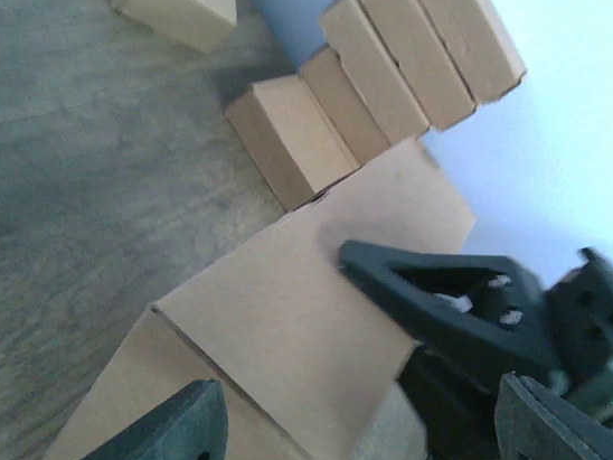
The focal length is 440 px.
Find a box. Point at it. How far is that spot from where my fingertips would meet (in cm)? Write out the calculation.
Where the fingertips would meet: pixel (362, 403), depth ≈ 9.5 cm
Box: pixel (390, 3), depth ≈ 48.7 cm
Forward = object depth − fingertip depth = 48.7 − 9.5 = 39.2 cm
Right of the fingertips ≈ 3.5 cm
Down from the fingertips ≈ -30.2 cm
Total distance = √(forward² + right² + down²) = √(39.2² + 3.5² + (-30.2)²) = 49.6 cm
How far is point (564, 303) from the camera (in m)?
0.165
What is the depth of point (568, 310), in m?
0.161
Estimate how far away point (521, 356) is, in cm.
13.3
